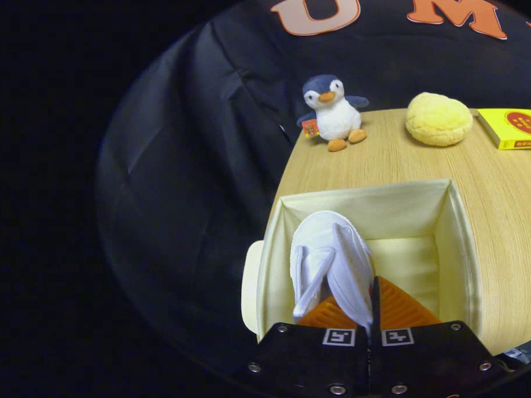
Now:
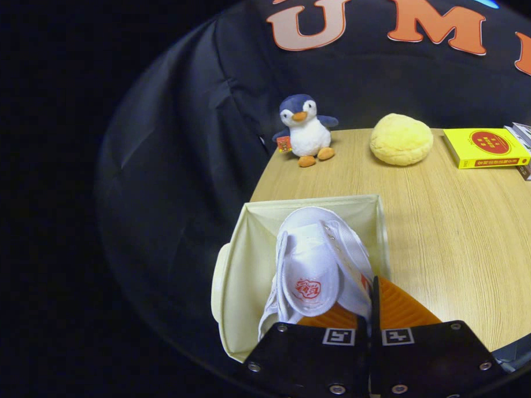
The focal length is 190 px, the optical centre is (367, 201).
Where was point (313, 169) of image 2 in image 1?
[344, 153]
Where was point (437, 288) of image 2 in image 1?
[489, 277]
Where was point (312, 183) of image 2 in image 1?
[346, 168]
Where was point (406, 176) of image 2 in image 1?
[448, 157]
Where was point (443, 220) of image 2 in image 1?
[492, 205]
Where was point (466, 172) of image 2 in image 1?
[506, 153]
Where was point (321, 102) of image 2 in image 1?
[346, 83]
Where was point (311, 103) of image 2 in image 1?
[338, 83]
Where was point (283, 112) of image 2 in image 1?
[308, 94]
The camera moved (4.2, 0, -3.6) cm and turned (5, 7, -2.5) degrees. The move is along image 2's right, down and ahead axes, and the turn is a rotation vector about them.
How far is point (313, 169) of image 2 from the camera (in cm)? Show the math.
Match in image 1: (344, 153)
Lens distortion: too large to triangulate
Depth ~ 49.5 cm
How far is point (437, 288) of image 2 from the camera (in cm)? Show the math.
Match in image 1: (489, 277)
Lens distortion: too large to triangulate
Depth ~ 28.4 cm
